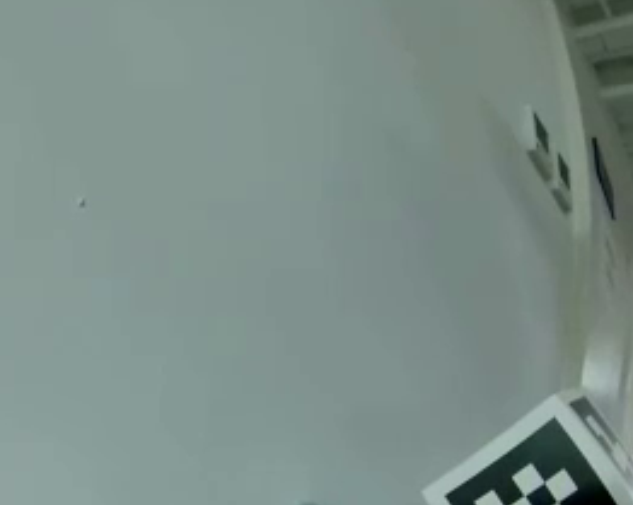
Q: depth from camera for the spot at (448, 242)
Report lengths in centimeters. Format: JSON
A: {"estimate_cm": 32.7}
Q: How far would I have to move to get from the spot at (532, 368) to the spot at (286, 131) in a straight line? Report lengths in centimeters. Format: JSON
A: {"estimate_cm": 45.4}
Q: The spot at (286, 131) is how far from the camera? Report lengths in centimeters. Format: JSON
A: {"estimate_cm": 22.3}
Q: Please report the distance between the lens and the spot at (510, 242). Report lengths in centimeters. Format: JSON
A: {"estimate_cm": 43.0}
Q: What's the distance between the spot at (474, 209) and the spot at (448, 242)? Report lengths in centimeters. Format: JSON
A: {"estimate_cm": 6.9}
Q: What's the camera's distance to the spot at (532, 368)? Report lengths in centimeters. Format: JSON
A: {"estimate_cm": 46.7}
